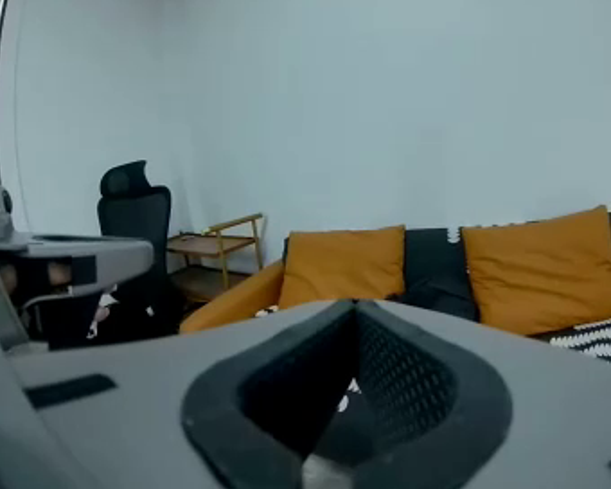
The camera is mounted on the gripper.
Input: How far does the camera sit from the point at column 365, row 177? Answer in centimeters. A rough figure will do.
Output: I'd say 109 centimeters.
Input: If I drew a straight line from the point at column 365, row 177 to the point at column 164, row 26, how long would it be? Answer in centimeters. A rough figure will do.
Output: It comes to 183 centimeters.
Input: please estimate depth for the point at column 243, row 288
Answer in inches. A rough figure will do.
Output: 46 inches or so.
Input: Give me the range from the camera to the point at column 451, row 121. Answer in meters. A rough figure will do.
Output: Roughly 0.82 meters.
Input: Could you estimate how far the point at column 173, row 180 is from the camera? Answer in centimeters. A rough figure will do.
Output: I'd estimate 176 centimeters.
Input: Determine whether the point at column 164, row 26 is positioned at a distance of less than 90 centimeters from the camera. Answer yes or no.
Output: no
